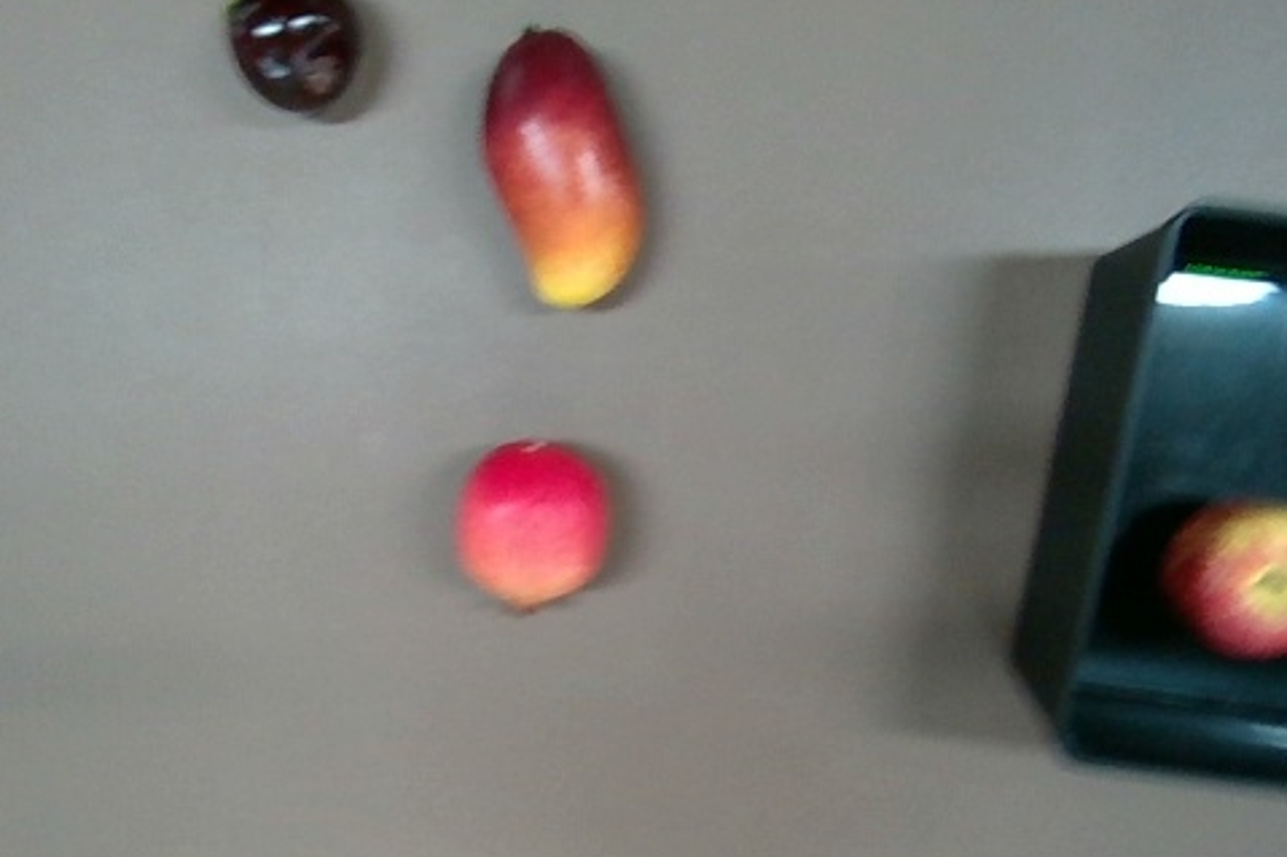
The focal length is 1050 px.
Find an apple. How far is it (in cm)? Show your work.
Location: (1253, 570)
Opposite edges: (1256, 498), (1256, 656)
Size in pixels = 656 − 498 = 158 px
Real size ≈ 7.5 cm
Distance = focal length × real size / size in pixels = 1050 × 7.5 / 158 = 49.8 cm
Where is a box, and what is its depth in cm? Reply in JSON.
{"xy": [1264, 355], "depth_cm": 51.6}
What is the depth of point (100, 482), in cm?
57.0
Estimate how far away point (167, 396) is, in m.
0.556
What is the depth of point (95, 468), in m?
0.568
